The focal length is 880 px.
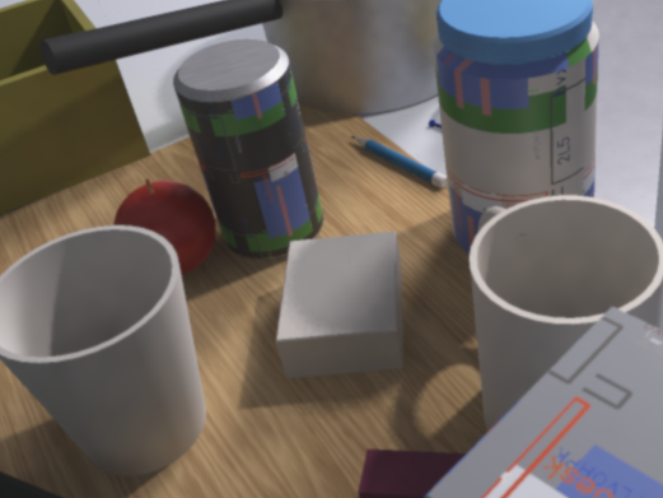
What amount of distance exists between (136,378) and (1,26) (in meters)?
0.419

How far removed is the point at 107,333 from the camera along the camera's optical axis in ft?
1.537

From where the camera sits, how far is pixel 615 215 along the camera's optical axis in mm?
383

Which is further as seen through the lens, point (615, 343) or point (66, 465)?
point (66, 465)

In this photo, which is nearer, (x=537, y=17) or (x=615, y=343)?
(x=615, y=343)

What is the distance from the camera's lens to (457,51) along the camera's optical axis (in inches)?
17.13

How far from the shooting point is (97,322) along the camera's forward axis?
464 mm

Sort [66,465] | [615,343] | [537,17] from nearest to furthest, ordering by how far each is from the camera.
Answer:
[615,343] < [537,17] < [66,465]

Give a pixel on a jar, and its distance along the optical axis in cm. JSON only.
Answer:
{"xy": [516, 93], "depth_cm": 42.8}

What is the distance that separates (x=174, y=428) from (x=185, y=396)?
1.7 cm

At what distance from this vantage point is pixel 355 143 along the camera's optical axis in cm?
64.2

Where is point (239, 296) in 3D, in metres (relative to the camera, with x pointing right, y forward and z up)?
(-0.055, 0.535, -0.028)

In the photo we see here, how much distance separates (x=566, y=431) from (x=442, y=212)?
1.100 feet

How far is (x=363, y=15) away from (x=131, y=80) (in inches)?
9.97

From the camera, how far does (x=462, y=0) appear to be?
453 mm

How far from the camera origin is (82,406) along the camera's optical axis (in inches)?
15.68

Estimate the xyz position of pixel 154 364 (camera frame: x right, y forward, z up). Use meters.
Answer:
(-0.078, 0.399, -0.052)

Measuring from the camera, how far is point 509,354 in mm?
361

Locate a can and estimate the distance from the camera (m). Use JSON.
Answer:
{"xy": [251, 145], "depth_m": 0.498}
